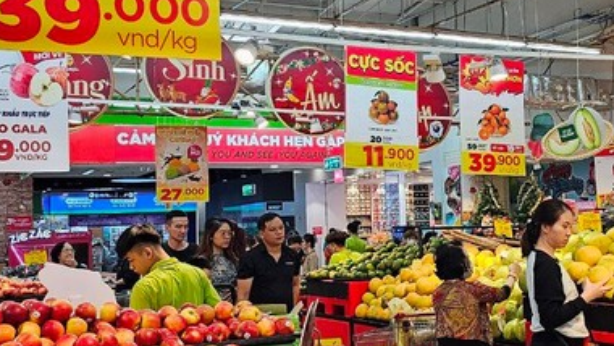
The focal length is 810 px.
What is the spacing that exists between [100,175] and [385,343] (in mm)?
17976

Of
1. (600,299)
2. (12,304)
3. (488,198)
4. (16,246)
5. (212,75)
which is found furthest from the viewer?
(16,246)

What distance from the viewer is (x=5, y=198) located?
709 inches

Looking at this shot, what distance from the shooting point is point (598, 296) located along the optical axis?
14.8 ft

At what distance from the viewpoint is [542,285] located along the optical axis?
4.39m

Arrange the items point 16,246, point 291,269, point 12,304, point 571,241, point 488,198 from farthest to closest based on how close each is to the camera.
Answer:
1. point 16,246
2. point 488,198
3. point 291,269
4. point 571,241
5. point 12,304

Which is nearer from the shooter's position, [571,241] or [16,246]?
[571,241]

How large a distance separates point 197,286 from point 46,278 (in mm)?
877

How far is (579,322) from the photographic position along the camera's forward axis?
4450mm

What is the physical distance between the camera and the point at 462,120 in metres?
10.3

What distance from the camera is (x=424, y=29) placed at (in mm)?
13560

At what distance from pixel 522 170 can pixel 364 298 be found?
3.75m

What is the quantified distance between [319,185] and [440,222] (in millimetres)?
4043

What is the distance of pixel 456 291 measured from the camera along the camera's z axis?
5056 millimetres

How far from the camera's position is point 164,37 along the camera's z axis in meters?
3.53

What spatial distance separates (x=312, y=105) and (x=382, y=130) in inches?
35.9

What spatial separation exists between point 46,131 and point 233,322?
226 inches

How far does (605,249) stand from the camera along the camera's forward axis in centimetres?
540

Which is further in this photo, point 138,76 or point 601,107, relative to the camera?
point 601,107

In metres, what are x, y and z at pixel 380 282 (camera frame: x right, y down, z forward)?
(0.69, 1.01, 7.45)

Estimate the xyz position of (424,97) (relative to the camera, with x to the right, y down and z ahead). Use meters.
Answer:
(1.62, -1.03, 11.04)

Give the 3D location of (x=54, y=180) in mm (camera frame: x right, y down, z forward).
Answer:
(-7029, 211, 23019)
